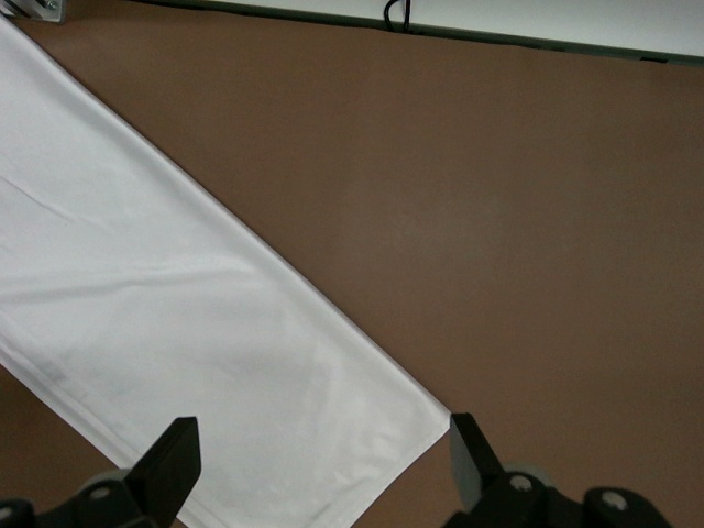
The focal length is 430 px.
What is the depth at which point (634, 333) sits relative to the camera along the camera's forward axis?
0.483m

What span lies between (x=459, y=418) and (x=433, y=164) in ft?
1.246

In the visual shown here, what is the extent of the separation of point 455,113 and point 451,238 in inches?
5.56

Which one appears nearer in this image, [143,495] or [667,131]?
[143,495]

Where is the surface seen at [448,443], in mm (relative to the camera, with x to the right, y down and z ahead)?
(107, 205, 487)

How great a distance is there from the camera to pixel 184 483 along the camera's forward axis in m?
0.135

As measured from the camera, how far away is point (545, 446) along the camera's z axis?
1.590 feet

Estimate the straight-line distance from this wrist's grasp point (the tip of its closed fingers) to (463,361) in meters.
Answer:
0.354

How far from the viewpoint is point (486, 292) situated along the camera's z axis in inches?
19.00

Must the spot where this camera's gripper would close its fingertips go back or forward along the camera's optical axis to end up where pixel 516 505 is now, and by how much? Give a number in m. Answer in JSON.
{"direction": "back", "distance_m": 0.069}

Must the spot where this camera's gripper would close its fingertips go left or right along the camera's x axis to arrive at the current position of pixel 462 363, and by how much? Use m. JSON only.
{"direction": "right", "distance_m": 0.134}

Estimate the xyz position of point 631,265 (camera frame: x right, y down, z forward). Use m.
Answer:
(0.316, 0.000, 0.482)

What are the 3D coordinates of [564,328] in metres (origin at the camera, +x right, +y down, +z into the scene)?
(0.239, 0.071, 0.482)

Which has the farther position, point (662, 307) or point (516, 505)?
point (662, 307)

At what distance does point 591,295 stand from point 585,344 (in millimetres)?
57

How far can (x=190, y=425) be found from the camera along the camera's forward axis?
143 millimetres

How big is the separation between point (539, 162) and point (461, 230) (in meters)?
0.118

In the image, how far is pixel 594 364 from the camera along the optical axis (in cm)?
48.2

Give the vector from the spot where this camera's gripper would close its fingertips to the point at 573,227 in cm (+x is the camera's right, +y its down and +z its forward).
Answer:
(25.9, -10.4, 31.7)

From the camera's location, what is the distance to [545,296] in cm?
48.1

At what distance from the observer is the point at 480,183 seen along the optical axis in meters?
0.481

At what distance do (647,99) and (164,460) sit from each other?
0.590 meters

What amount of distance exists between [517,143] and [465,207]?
0.308 feet

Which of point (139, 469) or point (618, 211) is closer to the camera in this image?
point (139, 469)

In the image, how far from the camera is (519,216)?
18.92 inches
